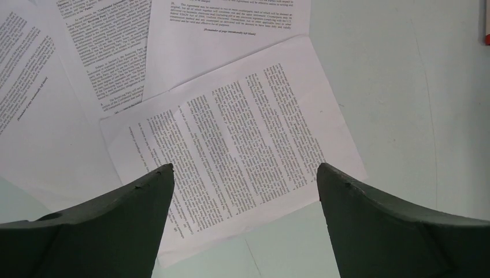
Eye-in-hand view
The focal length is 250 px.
What direction, left or right, puts the gripper in line with the top sheet at pixel column 206, row 32? -> left
how much further does the gripper need to advance to be level with the top sheet at pixel column 206, row 32
Give it in cm. Just the number. -> 23.8
